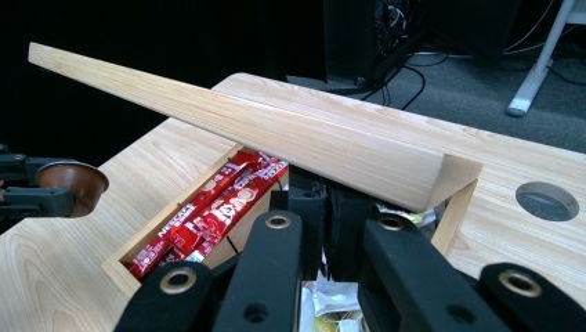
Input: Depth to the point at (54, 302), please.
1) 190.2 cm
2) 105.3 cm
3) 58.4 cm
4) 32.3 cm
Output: 4
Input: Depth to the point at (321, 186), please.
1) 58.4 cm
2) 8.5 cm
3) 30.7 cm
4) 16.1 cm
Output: 2
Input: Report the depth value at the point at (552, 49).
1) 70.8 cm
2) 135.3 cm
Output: 2
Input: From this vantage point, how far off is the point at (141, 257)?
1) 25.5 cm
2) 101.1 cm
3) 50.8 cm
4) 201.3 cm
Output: 1
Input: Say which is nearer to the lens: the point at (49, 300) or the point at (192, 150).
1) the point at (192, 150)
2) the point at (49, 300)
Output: 2
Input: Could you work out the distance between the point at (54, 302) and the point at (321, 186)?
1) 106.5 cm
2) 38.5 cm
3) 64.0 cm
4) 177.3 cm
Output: 2
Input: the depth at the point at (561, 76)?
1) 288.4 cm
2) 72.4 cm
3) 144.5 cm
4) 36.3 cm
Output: 3
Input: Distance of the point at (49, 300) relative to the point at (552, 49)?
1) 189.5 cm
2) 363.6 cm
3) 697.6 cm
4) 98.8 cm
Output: 1
